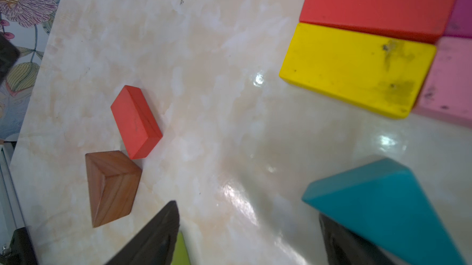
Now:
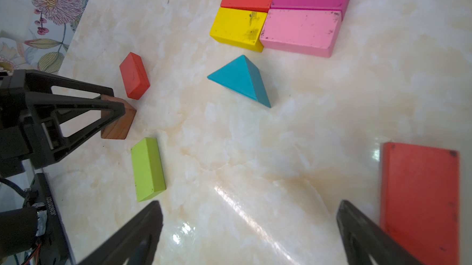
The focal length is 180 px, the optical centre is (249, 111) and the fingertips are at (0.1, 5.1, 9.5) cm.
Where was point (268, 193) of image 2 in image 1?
out of view
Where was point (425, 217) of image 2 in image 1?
out of view
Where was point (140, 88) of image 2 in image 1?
[147, 144]
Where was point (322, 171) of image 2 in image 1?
out of view
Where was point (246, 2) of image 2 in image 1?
[370, 16]
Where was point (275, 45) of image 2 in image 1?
[462, 121]
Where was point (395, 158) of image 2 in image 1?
out of view
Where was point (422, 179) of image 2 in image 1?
out of view
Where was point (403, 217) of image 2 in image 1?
out of view
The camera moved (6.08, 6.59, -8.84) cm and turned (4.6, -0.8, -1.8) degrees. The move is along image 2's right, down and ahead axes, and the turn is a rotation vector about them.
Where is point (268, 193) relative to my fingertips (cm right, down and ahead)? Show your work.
In image 1: out of view, so can't triangulate
Depth ~ 14.7 cm
Right of the camera ~ 1.6 cm
Down from the camera ~ 6.3 cm
From the fingertips = (right, down, depth) - fingertips = (1.6, 6.3, 14.7) - (0.1, 5.1, 9.5) = (1.5, 1.2, 5.2) cm
Would the fingertips close on that exact spot? no
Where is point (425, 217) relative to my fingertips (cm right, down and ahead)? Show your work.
In image 1: out of view, so can't triangulate
Depth ~ 9.4 cm
Right of the camera ~ 9.2 cm
Down from the camera ~ 5.2 cm
From the fingertips = (right, down, depth) - fingertips = (9.2, 5.2, 9.4) - (0.1, 5.1, 9.5) = (9.1, 0.1, -0.1) cm
Would the fingertips close on that exact spot? no
